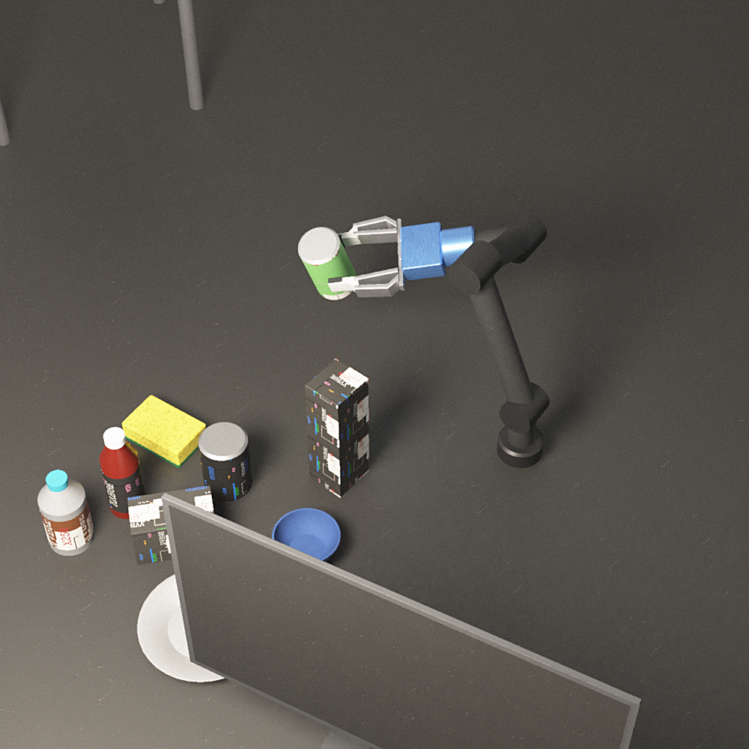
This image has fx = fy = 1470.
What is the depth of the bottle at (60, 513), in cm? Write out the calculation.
True size: about 6.5 cm
Opposite edges: (42, 518), (87, 507)
Size in the image = sqrt((87 - 42)^2 + (518 - 507)^2) = 46 px
Depth = focal length * true size / size in the image = 1470 * 6.5 / 46 = 207.7 cm
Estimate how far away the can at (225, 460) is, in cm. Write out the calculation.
True size: about 12.5 cm
Opposite edges: (220, 423), (231, 501)
Size in the image = sqrt((231 - 220)^2 + (501 - 423)^2) = 79 px
Depth = focal length * true size / size in the image = 1470 * 12.5 / 79 = 232.6 cm
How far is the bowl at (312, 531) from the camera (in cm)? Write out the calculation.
True size: about 9.4 cm
Opposite edges: (281, 518), (338, 543)
Size in the image = sqrt((338 - 281)^2 + (543 - 518)^2) = 62 px
Depth = focal length * true size / size in the image = 1470 * 9.4 / 62 = 222.9 cm
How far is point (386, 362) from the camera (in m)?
2.441
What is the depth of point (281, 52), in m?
3.020
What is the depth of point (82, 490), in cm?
213.3
